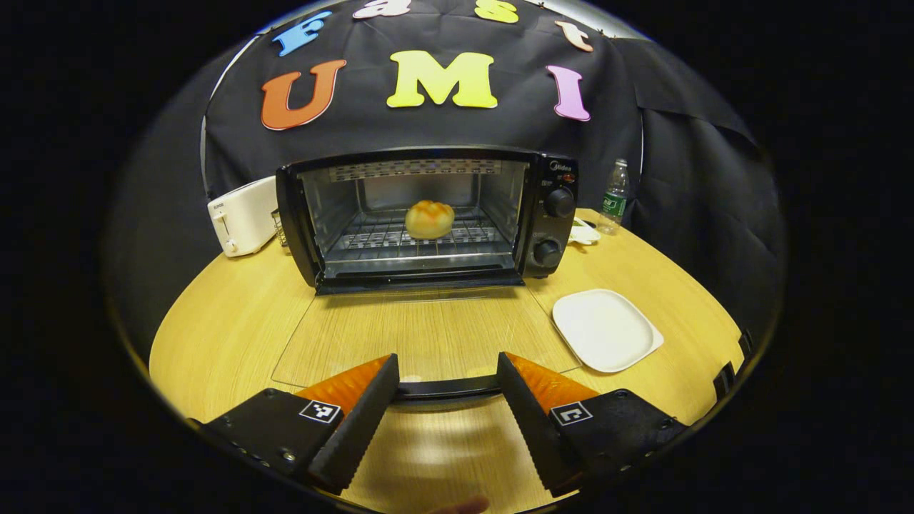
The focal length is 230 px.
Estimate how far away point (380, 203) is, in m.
0.413
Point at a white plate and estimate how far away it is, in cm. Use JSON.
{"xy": [605, 330], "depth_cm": 21.4}
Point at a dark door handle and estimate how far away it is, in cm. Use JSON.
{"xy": [446, 389], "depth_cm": 14.2}
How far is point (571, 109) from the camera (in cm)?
52.6
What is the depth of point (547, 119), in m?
0.556
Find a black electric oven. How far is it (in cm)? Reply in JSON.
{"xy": [557, 207], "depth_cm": 21.6}
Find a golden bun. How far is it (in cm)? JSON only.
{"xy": [429, 218], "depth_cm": 28.7}
